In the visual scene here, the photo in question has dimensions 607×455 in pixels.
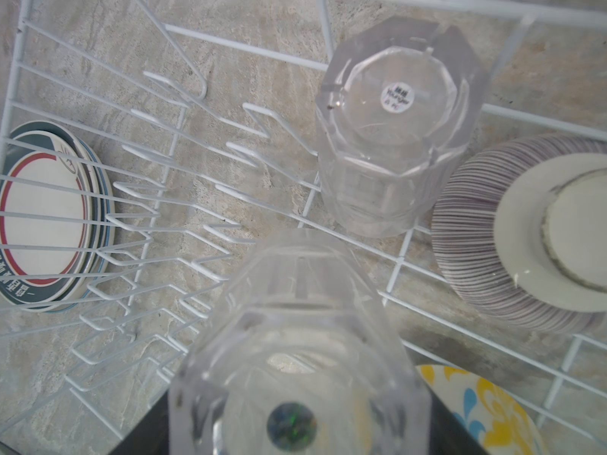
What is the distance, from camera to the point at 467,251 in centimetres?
14.6

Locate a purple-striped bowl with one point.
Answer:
(472, 236)

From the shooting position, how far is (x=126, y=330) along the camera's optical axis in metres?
0.272

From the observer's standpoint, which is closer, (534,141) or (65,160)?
(534,141)

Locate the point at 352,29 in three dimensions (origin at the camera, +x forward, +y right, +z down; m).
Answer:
(0.221, 0.042, -0.160)

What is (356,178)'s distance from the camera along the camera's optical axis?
115 mm

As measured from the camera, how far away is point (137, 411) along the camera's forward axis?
0.285m

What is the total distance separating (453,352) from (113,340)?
34.9cm

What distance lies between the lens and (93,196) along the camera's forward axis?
9.61 inches

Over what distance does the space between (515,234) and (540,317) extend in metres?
0.042

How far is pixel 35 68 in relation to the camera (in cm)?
33.5

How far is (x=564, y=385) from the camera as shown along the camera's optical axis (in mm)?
182

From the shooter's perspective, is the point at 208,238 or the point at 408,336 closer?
the point at 408,336

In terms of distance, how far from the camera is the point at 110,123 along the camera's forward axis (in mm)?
297

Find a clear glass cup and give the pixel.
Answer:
(298,355)

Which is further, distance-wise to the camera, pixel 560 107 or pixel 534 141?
pixel 560 107

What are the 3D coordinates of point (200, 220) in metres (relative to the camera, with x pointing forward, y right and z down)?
(0.263, -0.107, -0.006)

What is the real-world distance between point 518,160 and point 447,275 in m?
0.073

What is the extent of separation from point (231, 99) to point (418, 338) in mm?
265
